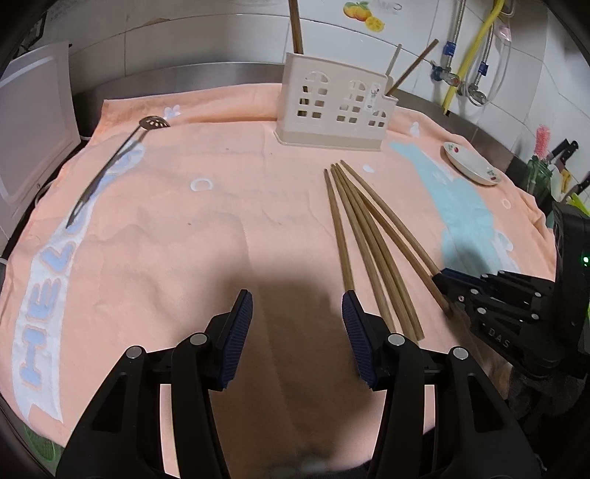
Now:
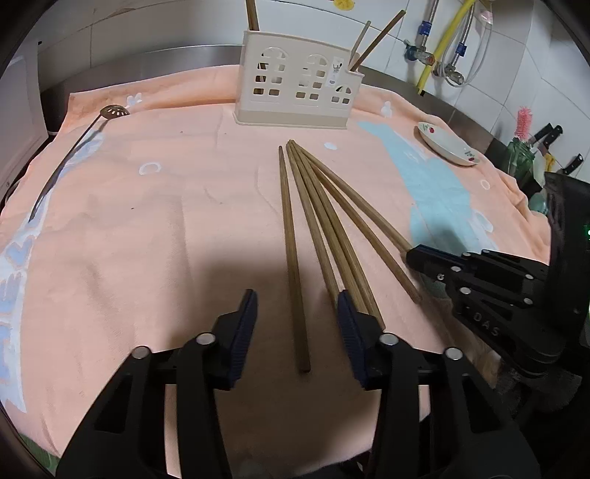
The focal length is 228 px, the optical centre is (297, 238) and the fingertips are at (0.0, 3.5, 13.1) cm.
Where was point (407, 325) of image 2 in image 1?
[441, 336]
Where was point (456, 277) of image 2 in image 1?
[474, 298]
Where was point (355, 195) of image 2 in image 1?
[396, 219]
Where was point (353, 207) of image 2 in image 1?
[395, 230]
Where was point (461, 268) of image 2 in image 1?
[478, 290]
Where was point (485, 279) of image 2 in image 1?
[500, 298]
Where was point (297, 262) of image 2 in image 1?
[352, 281]
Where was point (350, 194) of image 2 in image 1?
[392, 218]
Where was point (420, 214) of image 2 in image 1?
[451, 237]
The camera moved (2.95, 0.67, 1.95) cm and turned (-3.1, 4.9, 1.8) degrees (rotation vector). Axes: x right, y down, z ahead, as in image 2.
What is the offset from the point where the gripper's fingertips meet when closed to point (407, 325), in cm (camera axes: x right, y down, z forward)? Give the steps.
In image 1: (441, 336)
Lens distortion: too large to triangulate
Depth by eye: about 14.4 cm
Right of the camera: about 8.1 cm
Down from the camera: about 6.4 cm
Offset = (right, down, depth) - fingertips = (8.1, 6.4, 14.4) - (0.0, 3.5, 13.1) = (8.1, 2.9, 1.3) cm
Would closing now pinch that exact spot? no
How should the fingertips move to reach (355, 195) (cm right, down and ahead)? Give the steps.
In image 1: (396, 219)
Lens distortion: too large to triangulate
Depth by eye: about 22.5 cm
Right of the camera: about 5.9 cm
Down from the camera: about -4.4 cm
Offset = (right, down, depth) - fingertips = (5.9, -4.4, 22.5) - (0.0, 3.5, 13.1) = (5.9, -7.9, 9.4) cm
Would closing now pinch that exact spot? no
